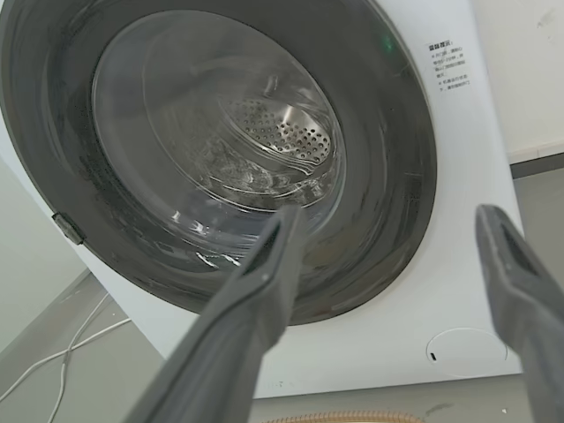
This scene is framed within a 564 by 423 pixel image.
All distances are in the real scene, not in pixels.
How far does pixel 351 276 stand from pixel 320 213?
0.285 ft

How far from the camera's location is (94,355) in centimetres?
125.8

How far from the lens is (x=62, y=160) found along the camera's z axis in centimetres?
57.8

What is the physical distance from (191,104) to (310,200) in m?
0.186

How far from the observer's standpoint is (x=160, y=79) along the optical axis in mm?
542

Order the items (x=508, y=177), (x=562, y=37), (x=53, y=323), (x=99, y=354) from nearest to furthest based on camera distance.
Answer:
(x=508, y=177)
(x=562, y=37)
(x=99, y=354)
(x=53, y=323)

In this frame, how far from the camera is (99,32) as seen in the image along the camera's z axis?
47.3cm

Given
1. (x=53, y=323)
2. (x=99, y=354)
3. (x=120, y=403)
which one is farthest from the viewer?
(x=53, y=323)

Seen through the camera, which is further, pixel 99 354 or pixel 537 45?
pixel 99 354

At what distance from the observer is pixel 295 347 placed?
2.242 feet

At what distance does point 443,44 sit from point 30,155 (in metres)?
0.486

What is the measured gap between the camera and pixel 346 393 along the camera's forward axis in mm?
737

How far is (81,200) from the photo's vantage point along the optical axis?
604mm

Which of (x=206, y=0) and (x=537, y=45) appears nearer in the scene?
(x=206, y=0)

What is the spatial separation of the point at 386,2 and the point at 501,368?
1.718ft

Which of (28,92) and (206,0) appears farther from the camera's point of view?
(28,92)

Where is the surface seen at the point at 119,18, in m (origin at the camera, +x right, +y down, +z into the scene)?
(-0.156, -0.189, 0.458)

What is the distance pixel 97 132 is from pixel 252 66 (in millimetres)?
208

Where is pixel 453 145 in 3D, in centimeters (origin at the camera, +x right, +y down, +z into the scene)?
(17.3, -6.9, 42.2)

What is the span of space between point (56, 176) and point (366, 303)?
1.323 feet

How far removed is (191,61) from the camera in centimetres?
51.5

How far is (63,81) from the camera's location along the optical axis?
518mm

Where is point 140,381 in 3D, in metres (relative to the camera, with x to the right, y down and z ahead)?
(-0.304, 0.374, 1.060)
